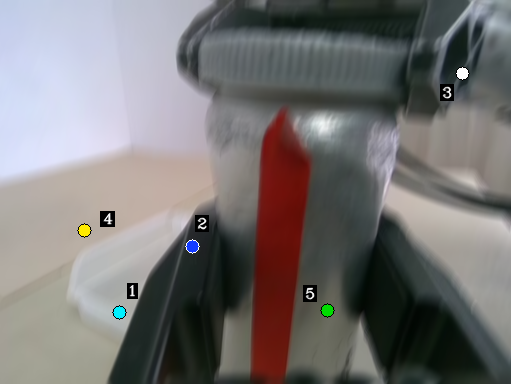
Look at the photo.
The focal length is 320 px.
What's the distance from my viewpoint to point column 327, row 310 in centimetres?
The range from the camera to point column 327, row 310 is 7.3 cm.
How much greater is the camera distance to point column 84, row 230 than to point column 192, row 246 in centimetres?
Point column 84, row 230 is farther from the camera than point column 192, row 246 by 29.3 cm.
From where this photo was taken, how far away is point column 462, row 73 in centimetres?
Looking through the camera, point column 462, row 73 is about 6.3 cm away.
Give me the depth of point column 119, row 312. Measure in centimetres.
The range from the camera to point column 119, row 312 is 19.2 cm.
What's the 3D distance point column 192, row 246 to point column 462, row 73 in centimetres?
Point column 462, row 73 lies at a distance from point column 192, row 246 of about 6.7 cm.
